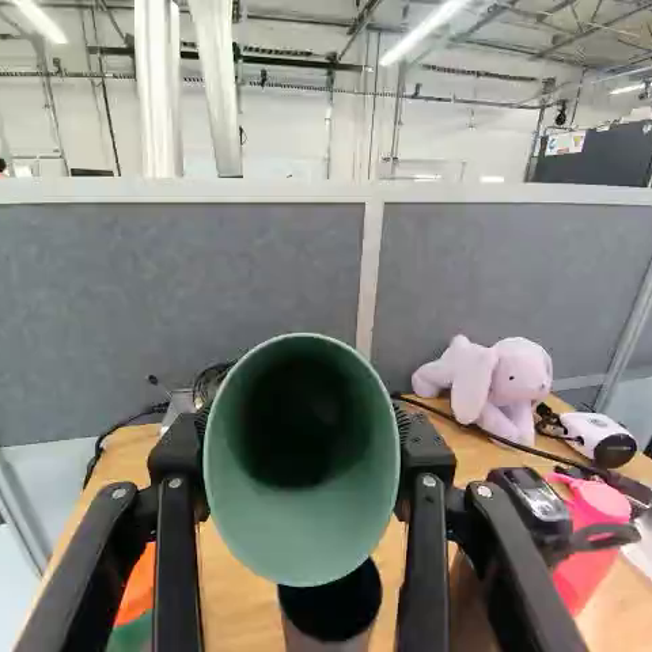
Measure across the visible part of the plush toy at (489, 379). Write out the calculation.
Physical size ≈ 23.0 cm
Edges: (436, 361), (543, 398)
Apparent size = √((543 − 436)² + (398 − 361)²) = 113 px
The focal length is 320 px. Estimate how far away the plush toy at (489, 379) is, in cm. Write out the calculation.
Depth = focal length × physical size / apparent size = 320 × 23.0 / 113 = 65.1 cm
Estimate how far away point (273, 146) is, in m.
5.36
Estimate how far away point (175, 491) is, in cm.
11.7
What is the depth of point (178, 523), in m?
0.11
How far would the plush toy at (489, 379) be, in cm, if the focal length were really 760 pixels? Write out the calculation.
Depth = focal length × physical size / apparent size = 760 × 23.0 / 113 = 154.7 cm
